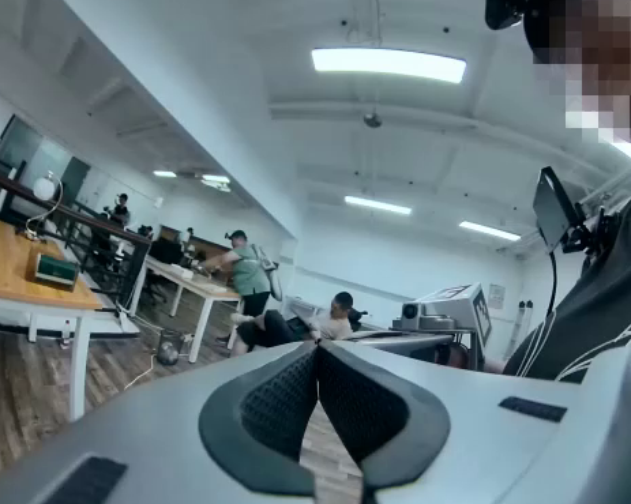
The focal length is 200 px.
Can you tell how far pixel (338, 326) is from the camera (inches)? Approximately 80.5in.
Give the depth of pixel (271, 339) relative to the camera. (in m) It's roughly 1.761m from the lens.
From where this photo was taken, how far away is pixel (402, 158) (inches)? 127.9in.
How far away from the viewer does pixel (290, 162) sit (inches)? Close to 159.7in.
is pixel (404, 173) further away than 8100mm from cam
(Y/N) N.
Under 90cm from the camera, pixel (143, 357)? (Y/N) N.
